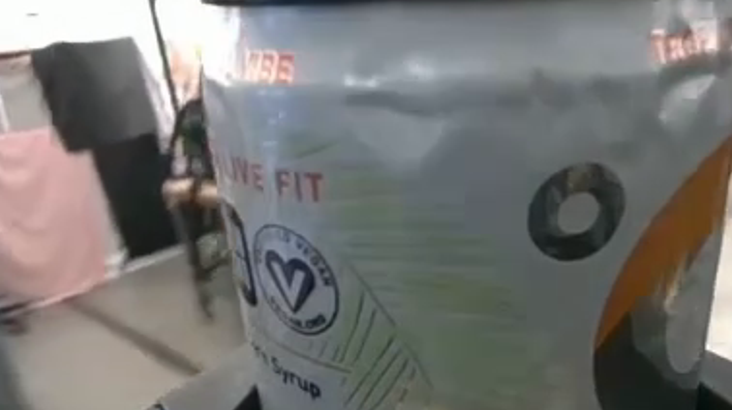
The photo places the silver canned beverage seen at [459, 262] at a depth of 6 cm.
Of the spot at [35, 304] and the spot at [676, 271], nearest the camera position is the spot at [676, 271].
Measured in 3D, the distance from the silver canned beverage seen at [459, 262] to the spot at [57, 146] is 480 cm.
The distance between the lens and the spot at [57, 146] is 437 cm.
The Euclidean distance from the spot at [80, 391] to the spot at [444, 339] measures 355 cm.
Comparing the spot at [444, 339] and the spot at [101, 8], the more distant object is the spot at [101, 8].
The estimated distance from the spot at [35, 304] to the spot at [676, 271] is 490 cm.
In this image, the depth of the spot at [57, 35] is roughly 439 cm.
